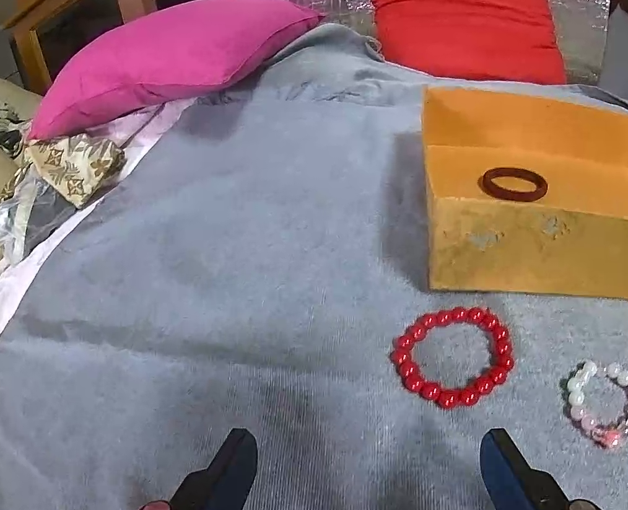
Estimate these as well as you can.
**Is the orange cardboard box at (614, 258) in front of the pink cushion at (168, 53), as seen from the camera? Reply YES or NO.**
YES

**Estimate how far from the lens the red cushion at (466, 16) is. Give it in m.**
0.639 meters

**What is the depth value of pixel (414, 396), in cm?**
16.4 centimeters

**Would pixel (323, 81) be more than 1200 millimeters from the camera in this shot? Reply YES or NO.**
NO

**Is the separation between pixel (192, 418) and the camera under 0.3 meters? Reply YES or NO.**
YES

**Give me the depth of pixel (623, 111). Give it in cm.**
45.7 centimeters

